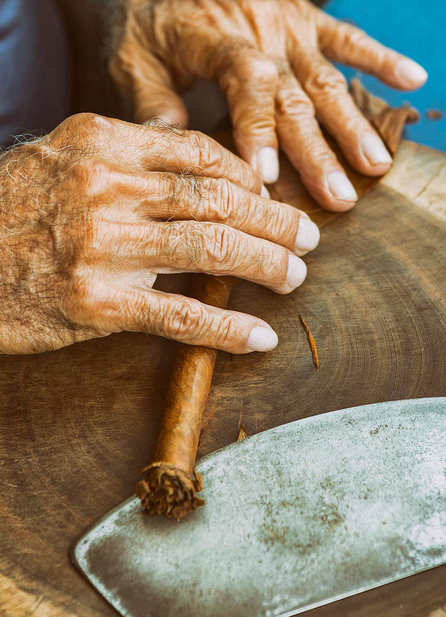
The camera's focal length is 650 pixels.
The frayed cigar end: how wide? About 2.6 cm.
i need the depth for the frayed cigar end About 24.5 cm.
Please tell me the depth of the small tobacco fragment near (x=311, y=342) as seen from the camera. About 30.0 cm.
